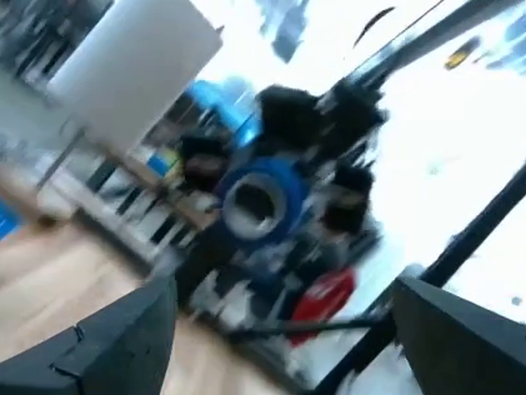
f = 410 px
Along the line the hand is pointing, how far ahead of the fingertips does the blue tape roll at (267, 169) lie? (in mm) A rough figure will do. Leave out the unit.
198
